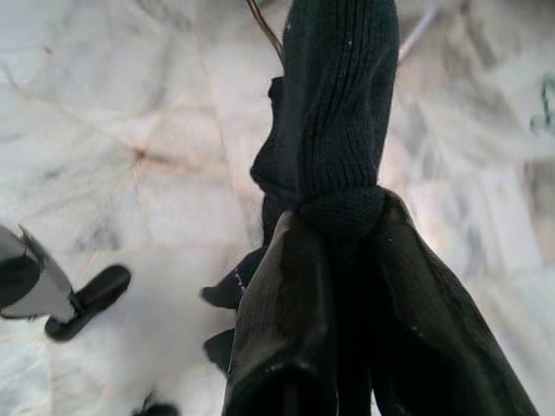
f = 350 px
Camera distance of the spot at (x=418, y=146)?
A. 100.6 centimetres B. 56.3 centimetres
A
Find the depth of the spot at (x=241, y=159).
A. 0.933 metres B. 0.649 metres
A
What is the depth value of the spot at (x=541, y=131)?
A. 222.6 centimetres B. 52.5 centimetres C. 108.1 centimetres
C
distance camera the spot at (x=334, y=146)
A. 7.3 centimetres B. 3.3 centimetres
A
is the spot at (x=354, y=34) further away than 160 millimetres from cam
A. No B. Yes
A
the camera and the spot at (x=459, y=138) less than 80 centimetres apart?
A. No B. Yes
A
